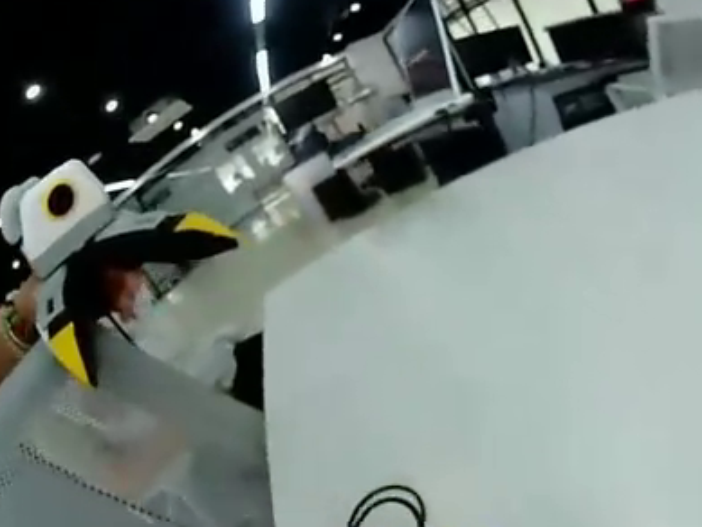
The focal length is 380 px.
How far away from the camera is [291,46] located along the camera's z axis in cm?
440.1

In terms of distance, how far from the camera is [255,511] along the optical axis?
226 mm

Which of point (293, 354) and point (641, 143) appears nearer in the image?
point (293, 354)

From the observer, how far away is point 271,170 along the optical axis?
5.196m

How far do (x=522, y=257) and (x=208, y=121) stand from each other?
18.308 feet

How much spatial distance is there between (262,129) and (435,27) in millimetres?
4914

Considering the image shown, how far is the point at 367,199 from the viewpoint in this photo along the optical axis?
12.546ft

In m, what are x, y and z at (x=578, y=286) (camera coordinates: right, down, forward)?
(0.154, 0.010, 0.228)

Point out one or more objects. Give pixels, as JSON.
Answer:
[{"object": "held ring", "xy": [387, 511]}]

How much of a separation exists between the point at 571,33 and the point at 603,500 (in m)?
3.477

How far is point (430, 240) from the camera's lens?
415 millimetres

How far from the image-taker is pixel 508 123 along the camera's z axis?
1908 millimetres

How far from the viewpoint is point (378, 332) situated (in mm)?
305

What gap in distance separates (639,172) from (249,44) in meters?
4.652

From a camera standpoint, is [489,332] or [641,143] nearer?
[489,332]

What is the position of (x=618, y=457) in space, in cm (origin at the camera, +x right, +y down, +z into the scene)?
(11.3, 7.9, 11.8)

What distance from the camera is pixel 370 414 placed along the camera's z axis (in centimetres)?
22.6

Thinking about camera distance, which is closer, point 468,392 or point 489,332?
point 468,392
